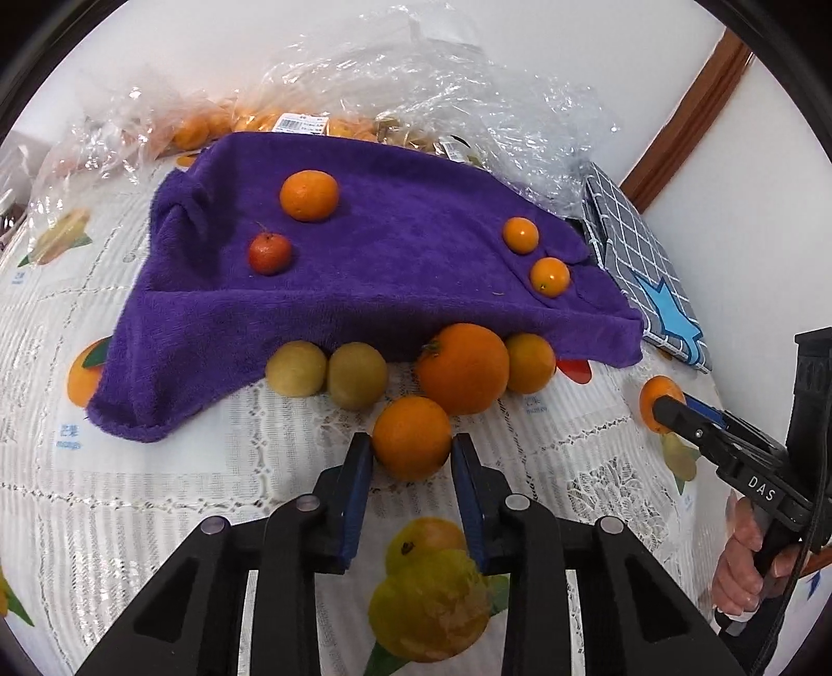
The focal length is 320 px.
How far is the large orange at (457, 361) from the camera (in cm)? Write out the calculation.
Real size ≈ 3.9 cm
Endpoints: (434, 337), (495, 399)
Size in pixels = sqrt((495 - 434)^2 + (399 - 337)^2) = 87 px
Depth = focal length * real size / size in pixels = 320 * 3.9 / 87 = 14.3 cm
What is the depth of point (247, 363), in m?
0.121
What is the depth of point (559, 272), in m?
0.220
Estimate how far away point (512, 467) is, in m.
0.150
